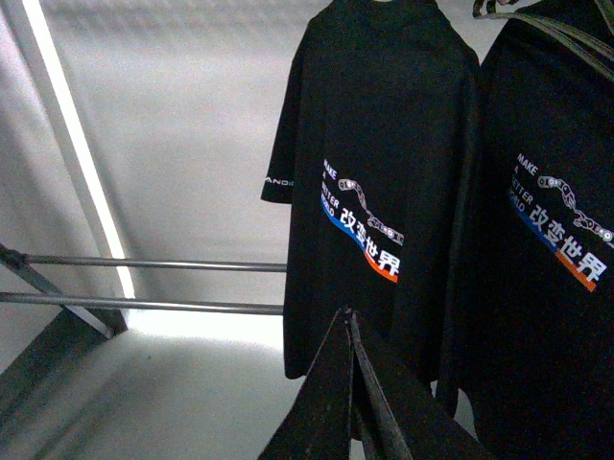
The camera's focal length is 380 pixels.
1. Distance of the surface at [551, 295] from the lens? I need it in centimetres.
45.9 centimetres
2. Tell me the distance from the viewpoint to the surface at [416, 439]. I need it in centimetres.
6.1 centimetres
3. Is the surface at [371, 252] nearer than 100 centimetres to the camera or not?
yes
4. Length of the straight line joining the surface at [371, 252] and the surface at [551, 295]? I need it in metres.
0.222 metres
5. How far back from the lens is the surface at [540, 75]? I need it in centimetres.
43.3 centimetres
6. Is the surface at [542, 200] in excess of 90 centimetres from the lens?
no
